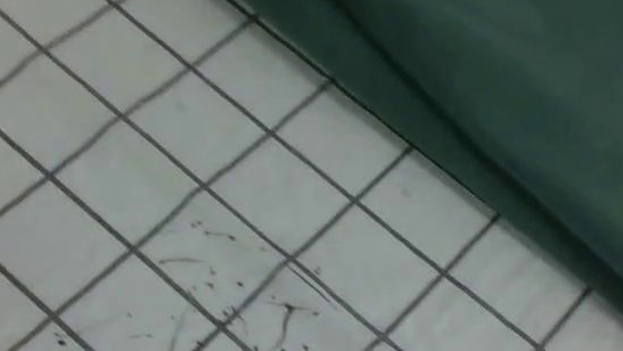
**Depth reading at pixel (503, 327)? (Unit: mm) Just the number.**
404

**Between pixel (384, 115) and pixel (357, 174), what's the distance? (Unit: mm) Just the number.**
31

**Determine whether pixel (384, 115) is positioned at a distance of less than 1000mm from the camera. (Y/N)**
Y

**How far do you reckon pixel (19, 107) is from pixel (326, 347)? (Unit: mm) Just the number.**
179

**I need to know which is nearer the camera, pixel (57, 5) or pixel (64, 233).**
pixel (64, 233)

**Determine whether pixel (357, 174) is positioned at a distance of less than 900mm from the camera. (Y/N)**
Y

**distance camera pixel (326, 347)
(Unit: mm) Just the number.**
393

